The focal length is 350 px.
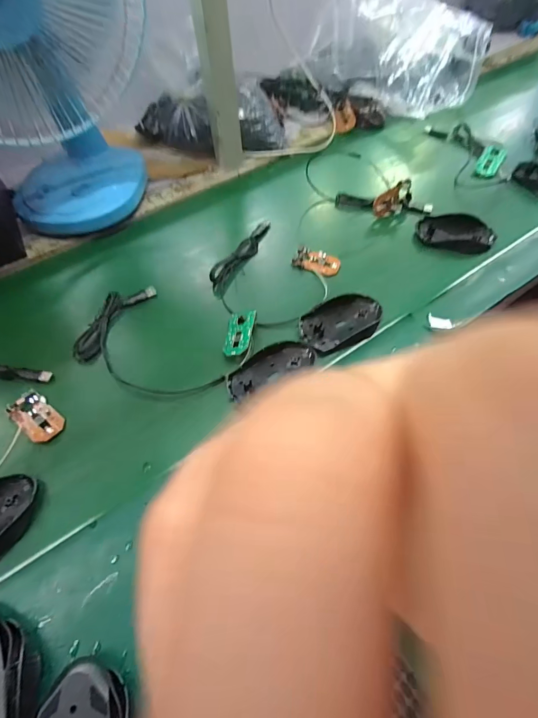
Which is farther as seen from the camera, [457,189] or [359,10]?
[359,10]

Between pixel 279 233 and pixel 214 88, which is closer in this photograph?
pixel 214 88

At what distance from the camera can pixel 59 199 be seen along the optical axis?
1.771ft

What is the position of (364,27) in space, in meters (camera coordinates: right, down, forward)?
(0.219, -0.760, 0.808)

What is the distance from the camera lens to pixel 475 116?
49.11 inches

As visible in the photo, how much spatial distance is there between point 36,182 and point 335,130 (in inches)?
21.73

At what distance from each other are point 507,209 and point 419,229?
0.20 m

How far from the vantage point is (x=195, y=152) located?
0.67m

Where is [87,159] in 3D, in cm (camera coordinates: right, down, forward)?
(-30.0, -32.9, 58.1)

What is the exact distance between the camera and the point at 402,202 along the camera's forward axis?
582 mm

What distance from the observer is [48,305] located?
554 millimetres

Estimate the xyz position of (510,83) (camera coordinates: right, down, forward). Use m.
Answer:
(0.819, -0.932, 1.193)

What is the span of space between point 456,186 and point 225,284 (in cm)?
46.0

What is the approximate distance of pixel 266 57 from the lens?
78.9 centimetres

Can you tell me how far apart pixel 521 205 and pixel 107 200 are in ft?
2.28

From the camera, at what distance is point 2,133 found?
0.46 metres

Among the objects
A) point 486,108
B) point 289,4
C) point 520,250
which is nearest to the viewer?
point 520,250

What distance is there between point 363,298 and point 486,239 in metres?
0.23

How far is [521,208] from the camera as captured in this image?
1.996 feet

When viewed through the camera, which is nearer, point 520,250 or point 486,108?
point 520,250

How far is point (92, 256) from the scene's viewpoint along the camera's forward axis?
571mm

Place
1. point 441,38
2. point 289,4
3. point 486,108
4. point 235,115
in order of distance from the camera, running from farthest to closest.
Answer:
point 486,108 > point 289,4 > point 441,38 > point 235,115

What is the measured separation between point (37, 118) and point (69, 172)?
0.10 meters
